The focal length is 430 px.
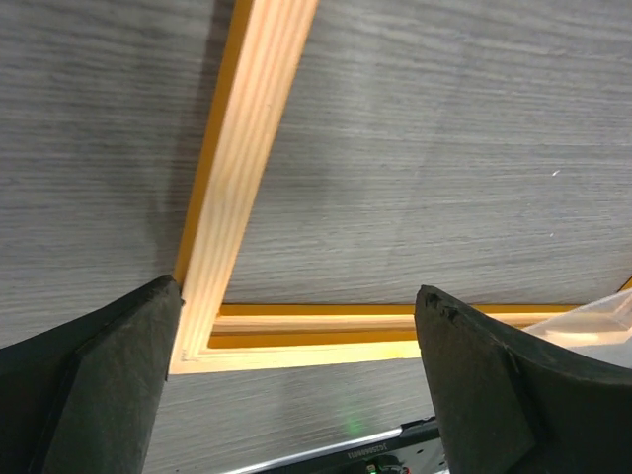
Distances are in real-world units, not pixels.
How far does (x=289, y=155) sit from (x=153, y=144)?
0.046m

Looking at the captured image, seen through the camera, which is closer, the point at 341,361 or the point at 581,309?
the point at 341,361

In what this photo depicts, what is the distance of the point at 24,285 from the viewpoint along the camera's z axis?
0.144 m

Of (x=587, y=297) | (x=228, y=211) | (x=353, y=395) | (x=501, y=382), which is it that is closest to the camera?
(x=501, y=382)

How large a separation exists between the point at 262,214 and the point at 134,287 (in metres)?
0.056

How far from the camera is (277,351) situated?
0.195 meters

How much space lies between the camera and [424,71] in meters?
0.149

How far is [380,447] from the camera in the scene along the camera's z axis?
328 millimetres

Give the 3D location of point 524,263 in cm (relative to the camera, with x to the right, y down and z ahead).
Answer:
(12.0, 1.5, 24.7)

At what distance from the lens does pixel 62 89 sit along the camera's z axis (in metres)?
0.113

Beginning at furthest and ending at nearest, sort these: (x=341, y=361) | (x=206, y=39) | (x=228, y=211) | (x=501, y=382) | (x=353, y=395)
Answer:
(x=353, y=395)
(x=341, y=361)
(x=228, y=211)
(x=206, y=39)
(x=501, y=382)

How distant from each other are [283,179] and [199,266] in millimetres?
43

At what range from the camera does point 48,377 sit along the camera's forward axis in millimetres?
72

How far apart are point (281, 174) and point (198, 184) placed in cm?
3.1

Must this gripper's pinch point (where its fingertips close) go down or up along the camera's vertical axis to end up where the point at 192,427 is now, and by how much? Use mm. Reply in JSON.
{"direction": "down", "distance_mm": 86}

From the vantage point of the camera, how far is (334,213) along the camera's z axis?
0.174 m

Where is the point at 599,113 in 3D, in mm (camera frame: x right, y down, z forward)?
(127, -55, 193)

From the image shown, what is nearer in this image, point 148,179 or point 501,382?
point 501,382

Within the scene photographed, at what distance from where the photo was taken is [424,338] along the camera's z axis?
0.135 metres

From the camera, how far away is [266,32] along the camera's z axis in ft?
0.368

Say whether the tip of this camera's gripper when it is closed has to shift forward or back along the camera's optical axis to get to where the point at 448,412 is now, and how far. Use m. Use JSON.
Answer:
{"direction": "back", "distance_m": 0.036}

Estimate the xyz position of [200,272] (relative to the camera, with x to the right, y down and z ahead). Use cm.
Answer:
(-4.1, 1.2, 14.9)

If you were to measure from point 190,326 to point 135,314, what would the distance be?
0.055 m

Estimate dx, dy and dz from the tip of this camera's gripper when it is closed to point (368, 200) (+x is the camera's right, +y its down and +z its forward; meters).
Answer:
(0.029, -0.034, 0.027)

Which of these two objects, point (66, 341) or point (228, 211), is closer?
point (66, 341)

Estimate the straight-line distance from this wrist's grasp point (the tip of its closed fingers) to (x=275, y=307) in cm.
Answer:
4.9

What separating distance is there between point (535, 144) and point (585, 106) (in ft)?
0.083
